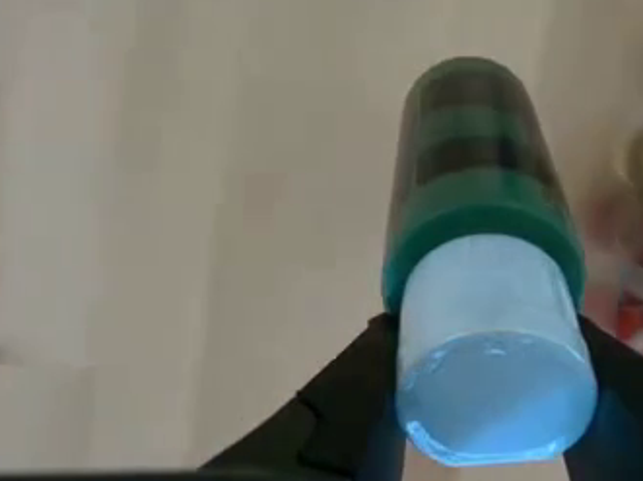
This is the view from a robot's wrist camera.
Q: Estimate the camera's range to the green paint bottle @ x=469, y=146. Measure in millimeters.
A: 111 millimeters
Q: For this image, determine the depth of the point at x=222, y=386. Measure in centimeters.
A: 32.6 centimeters
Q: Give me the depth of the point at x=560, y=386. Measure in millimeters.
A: 77 millimeters
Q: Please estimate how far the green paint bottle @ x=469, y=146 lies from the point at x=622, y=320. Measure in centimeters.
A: 20.4 centimeters
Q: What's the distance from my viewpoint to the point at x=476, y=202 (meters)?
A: 0.094 meters
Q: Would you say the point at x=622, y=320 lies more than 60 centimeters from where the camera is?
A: No
